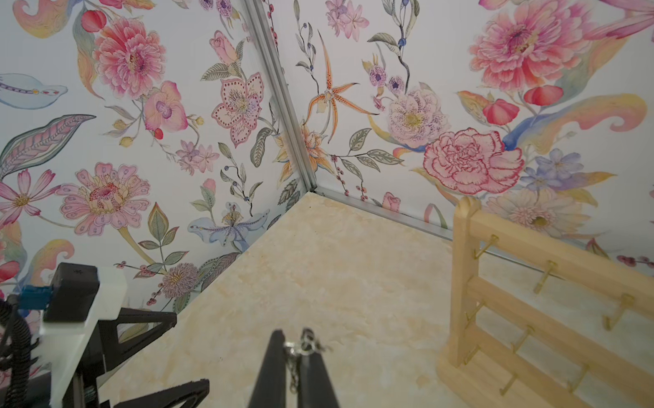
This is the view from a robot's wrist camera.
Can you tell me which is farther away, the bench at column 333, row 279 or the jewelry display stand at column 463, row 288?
the bench
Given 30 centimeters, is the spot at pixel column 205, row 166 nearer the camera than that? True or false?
false
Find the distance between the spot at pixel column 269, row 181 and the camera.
79.6 centimeters
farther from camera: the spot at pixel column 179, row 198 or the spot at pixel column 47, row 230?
the spot at pixel column 179, row 198
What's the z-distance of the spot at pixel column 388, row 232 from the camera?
66.9 centimeters
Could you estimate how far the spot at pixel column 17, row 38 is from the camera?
35.4 centimeters
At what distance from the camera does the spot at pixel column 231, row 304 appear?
60.8 centimeters
